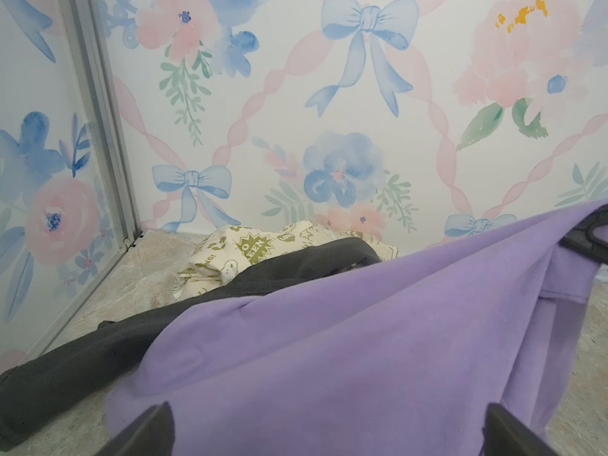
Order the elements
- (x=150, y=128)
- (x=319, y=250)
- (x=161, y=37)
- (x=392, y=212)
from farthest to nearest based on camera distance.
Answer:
(x=392, y=212), (x=150, y=128), (x=161, y=37), (x=319, y=250)

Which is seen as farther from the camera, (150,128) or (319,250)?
(150,128)

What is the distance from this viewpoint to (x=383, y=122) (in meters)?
0.543

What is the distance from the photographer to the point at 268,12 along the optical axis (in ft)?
1.573

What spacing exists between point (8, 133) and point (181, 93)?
0.734 feet

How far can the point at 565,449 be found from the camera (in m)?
0.352

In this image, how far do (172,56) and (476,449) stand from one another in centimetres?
58.5

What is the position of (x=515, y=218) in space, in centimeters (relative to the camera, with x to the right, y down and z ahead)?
(42.7, -1.8, 61.3)

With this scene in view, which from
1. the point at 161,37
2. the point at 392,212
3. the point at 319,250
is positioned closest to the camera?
the point at 319,250

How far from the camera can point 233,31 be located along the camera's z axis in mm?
493

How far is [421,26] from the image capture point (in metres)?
0.475

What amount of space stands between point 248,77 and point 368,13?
20.3 cm

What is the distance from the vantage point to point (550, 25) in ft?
1.517

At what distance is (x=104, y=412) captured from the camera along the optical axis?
353 mm

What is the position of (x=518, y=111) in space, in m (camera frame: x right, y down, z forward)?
(0.365, -0.184, 0.521)

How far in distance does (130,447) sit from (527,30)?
25.02 inches

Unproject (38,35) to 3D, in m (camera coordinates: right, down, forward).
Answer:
(-0.330, -0.225, 0.432)

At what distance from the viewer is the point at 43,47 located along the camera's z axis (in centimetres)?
44.3

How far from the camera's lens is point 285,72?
20.29 inches

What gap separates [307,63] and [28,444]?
54.8cm

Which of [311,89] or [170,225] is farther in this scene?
[170,225]

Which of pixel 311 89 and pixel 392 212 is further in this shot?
pixel 392 212

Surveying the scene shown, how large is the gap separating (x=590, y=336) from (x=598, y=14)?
475mm
